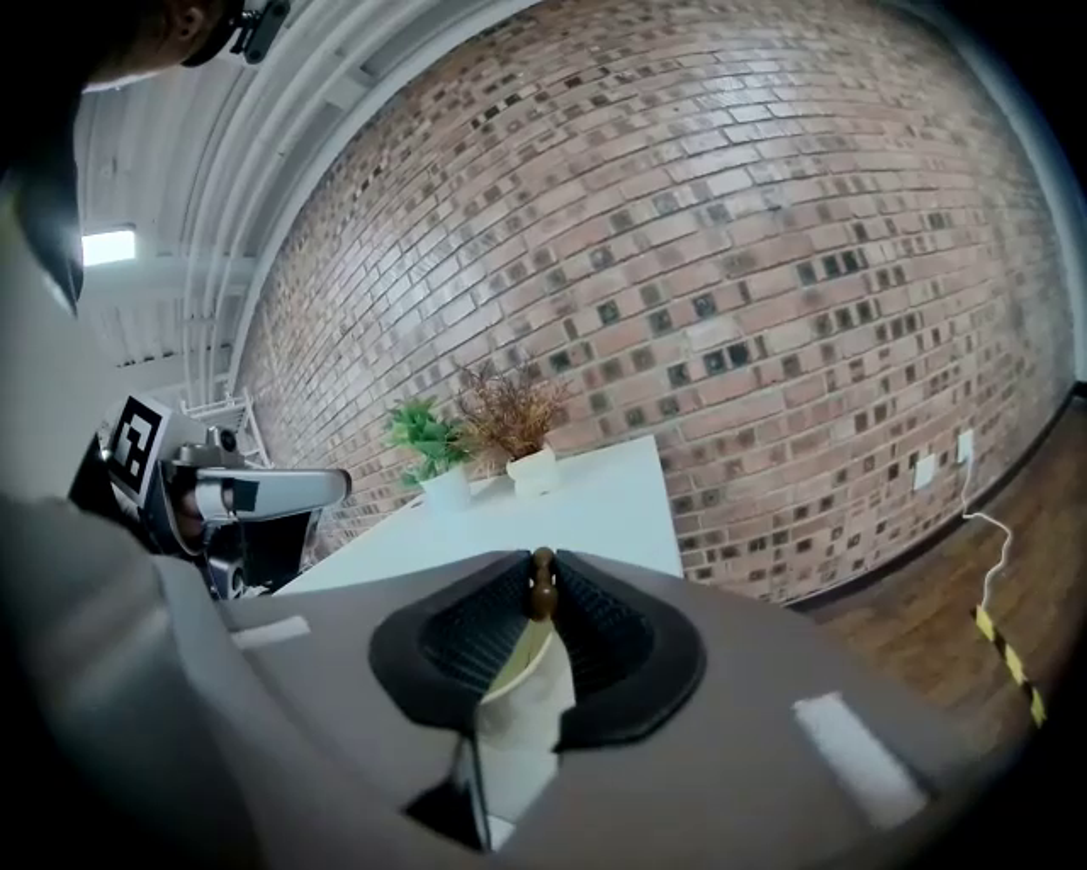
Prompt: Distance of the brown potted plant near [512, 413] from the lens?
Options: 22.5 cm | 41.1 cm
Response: 41.1 cm

